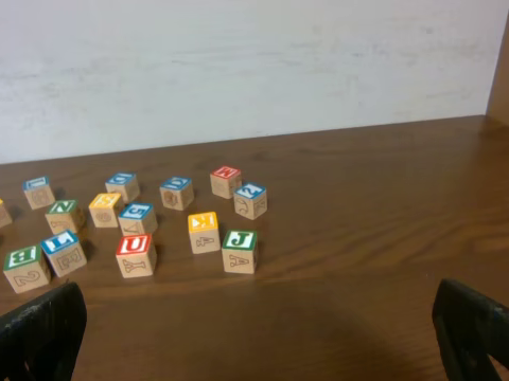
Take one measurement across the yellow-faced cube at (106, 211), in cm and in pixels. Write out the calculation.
Physical size ≈ 3.9 cm
Edge pixels: (106, 194), (106, 227)
Size in the image = 227 - 194 = 33 px
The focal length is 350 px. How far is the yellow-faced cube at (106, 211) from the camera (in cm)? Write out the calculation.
Depth = focal length × physical size / size in the image = 350 × 3.9 / 33 = 41.4 cm
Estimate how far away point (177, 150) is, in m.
0.591
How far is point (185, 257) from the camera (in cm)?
35.7
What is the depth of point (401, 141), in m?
0.572
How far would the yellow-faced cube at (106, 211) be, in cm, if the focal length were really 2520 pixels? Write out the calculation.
Depth = focal length × physical size / size in the image = 2520 × 3.9 / 33 = 297.8 cm
